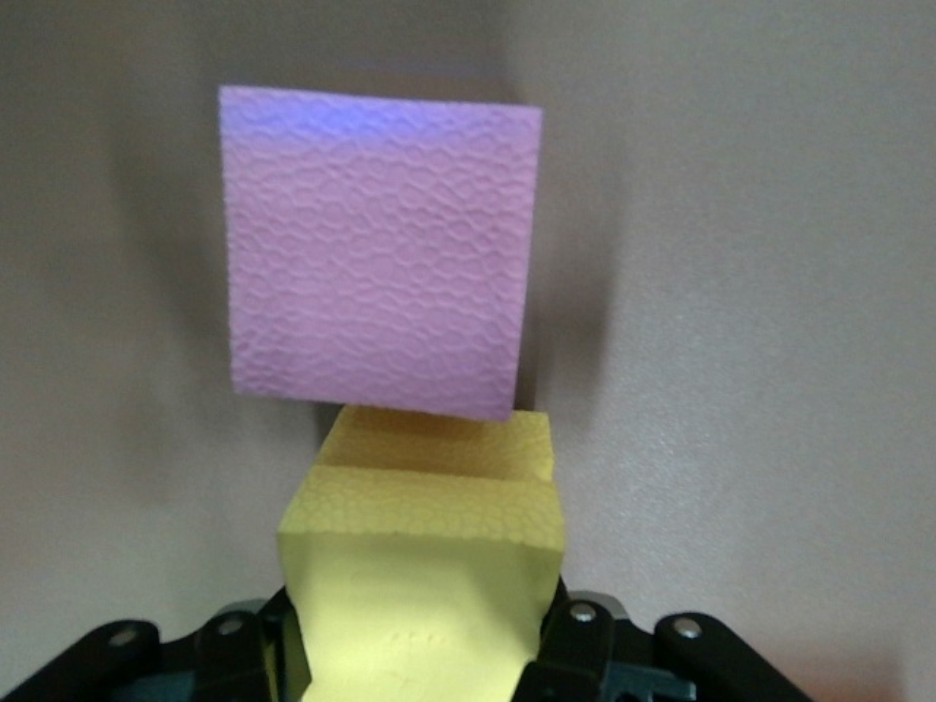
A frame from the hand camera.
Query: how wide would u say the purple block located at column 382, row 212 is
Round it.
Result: That'd be about 2 inches.
